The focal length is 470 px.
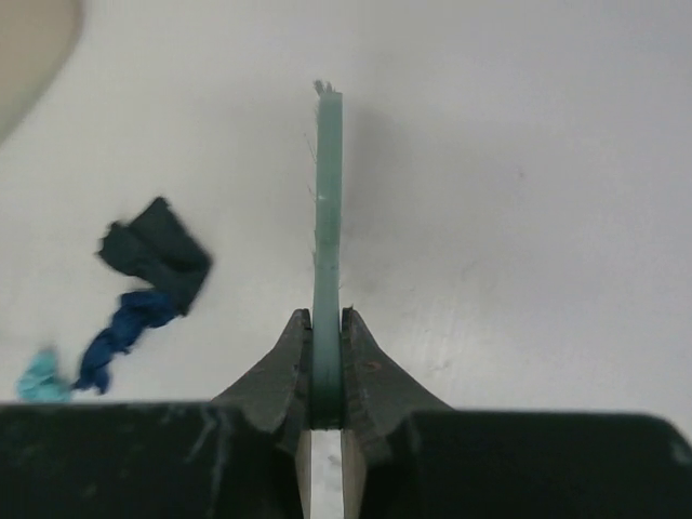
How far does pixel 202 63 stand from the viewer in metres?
0.35

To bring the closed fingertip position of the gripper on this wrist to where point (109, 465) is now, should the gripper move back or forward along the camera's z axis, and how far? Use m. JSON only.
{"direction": "back", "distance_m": 0.119}

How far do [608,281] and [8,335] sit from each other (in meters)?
0.46

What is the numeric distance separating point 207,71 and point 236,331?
19.9cm

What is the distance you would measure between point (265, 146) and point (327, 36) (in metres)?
0.09

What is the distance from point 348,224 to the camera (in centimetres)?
34.7

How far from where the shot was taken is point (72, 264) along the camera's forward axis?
14.08 inches

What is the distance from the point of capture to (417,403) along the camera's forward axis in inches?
3.05

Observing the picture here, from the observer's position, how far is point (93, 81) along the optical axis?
0.35m

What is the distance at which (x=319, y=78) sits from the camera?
1.137 ft

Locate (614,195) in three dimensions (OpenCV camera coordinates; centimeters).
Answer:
(19.2, -4.6, 33.9)

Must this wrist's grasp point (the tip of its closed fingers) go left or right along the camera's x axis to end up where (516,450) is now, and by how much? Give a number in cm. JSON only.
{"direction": "right", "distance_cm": 1.9}

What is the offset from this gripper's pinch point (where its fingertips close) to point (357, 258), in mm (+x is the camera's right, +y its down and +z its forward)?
(15, -18, 198)

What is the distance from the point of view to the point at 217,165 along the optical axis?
1.152 feet

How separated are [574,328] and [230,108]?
302 millimetres

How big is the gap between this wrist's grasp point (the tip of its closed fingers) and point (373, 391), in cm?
6.8

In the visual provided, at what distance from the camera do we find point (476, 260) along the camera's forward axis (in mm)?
343

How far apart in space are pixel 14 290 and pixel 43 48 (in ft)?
0.63

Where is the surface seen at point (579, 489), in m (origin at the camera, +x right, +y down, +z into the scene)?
(0.015, 0.015, 0.031)

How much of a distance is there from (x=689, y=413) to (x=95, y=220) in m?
0.46

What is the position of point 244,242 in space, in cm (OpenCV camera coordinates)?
(-7.8, -1.3, 35.1)

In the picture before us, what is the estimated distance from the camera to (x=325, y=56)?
346 mm
